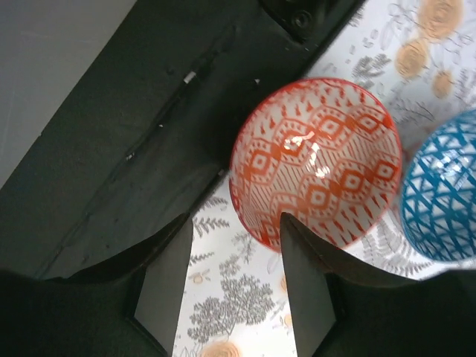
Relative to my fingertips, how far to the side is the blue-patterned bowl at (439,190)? Right 18.2 centimetres.
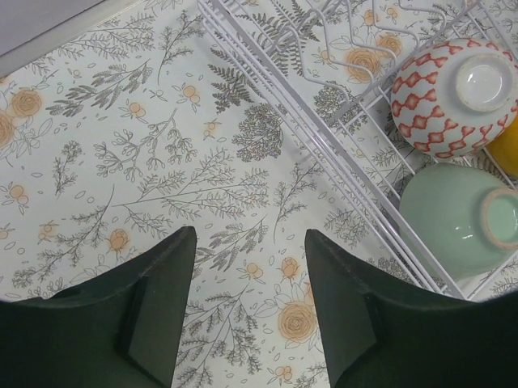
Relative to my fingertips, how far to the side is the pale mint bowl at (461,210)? Right 18.3 centimetres.
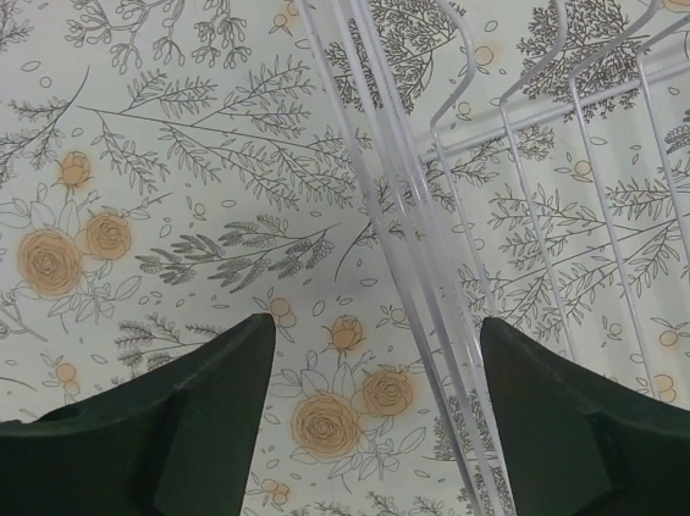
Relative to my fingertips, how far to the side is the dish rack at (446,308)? Right 3.5 centimetres.
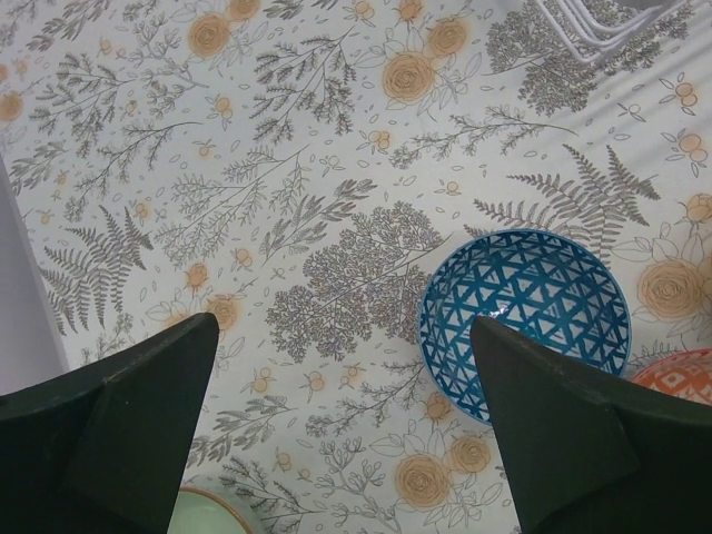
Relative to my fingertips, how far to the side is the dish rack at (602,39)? Right 18.0 centimetres.
